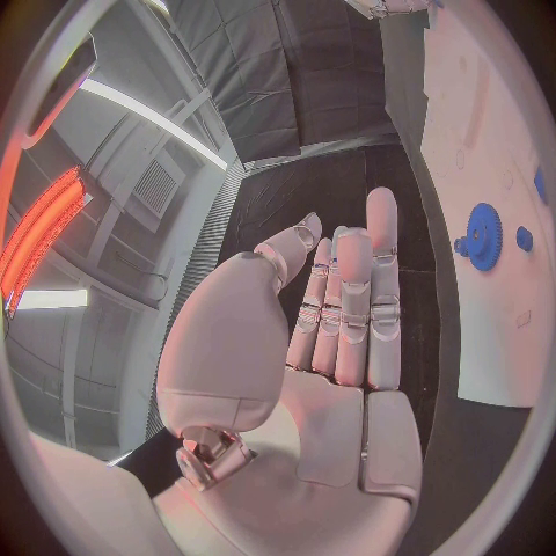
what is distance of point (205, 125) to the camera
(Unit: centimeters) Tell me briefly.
Roughly 197.2 cm from the viewpoint.
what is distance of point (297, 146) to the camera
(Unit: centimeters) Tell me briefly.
Roughly 114.8 cm from the viewpoint.
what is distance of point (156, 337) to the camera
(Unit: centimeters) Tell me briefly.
Roughly 111.4 cm from the viewpoint.
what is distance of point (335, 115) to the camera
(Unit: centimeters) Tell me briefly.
Roughly 94.7 cm from the viewpoint.
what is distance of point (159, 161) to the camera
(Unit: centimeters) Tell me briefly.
Roughly 136.0 cm from the viewpoint.
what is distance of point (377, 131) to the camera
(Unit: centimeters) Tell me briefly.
Roughly 94.9 cm from the viewpoint.
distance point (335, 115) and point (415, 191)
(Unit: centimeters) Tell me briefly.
Looks like 76.6 cm.
